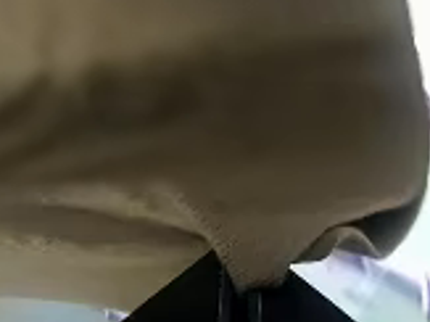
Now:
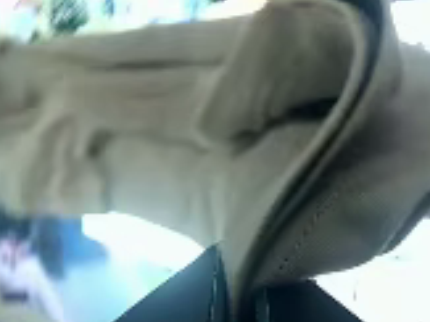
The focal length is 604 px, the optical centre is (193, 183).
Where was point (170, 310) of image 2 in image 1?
on the gripper
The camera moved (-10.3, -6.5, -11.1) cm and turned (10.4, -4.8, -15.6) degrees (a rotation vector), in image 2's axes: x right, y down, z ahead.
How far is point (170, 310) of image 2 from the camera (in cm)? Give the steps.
In image 1: it moves with the camera, so can't triangulate
Estimated depth ≈ 12.7 cm
